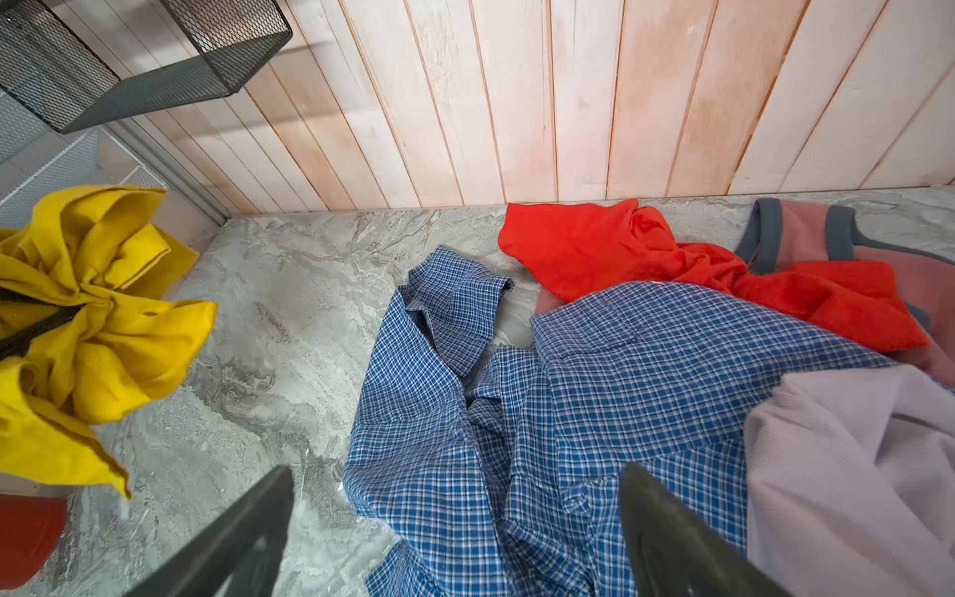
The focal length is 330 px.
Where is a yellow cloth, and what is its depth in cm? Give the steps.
Pixel: (91, 255)
Edges: (108, 186), (108, 482)
Span in the image = 482 - 186 = 296 px
True span: about 21.7 cm
Depth = focal length * true span / span in the image = 330 * 21.7 / 296 = 24.2 cm
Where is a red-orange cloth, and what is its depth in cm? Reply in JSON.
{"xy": [588, 247], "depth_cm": 38.4}
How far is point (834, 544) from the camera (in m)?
0.130
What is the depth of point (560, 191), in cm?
47.3
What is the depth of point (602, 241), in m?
0.380
